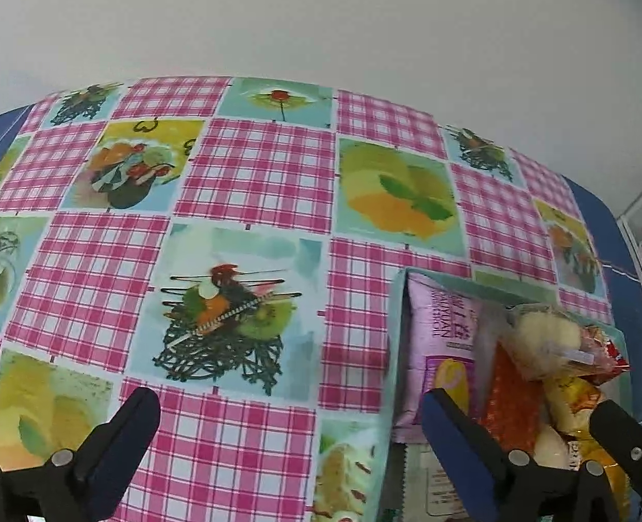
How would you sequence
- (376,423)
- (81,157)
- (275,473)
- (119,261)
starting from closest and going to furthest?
(275,473), (376,423), (119,261), (81,157)

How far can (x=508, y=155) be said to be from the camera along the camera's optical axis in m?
0.354

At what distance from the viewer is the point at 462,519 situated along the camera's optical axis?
12.7cm

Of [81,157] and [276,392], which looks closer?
[276,392]

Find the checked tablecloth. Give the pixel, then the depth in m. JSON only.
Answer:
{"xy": [248, 184], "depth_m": 0.247}

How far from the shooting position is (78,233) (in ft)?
0.667

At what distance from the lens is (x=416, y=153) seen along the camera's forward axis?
0.303 m

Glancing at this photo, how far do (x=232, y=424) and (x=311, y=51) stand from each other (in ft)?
1.190

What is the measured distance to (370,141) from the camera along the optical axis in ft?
0.977

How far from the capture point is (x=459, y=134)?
34.3 centimetres

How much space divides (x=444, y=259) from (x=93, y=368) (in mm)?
271

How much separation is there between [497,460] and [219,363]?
15.8cm

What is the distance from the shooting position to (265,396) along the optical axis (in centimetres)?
17.0

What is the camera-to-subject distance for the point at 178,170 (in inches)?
9.68

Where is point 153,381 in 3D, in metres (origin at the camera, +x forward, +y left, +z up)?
(0.161, 0.100, -0.071)

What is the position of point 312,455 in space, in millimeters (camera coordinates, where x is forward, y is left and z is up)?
(157, 3, -110)

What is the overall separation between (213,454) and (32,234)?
0.246 meters

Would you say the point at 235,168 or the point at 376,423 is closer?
the point at 376,423
